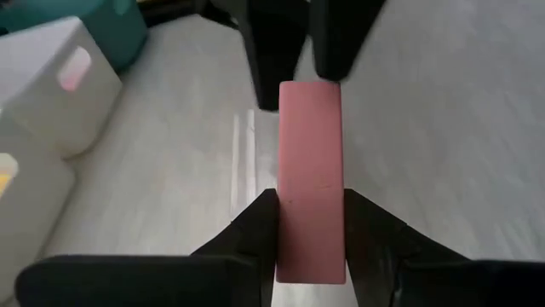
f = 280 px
After spinning the image a half circle, would the teal bin at pixel (x=112, y=20) lie right or left of centre?
right
Which vertical edge of the picture, right or left, is nearest to the teal bin at pixel (x=112, y=20)?
left
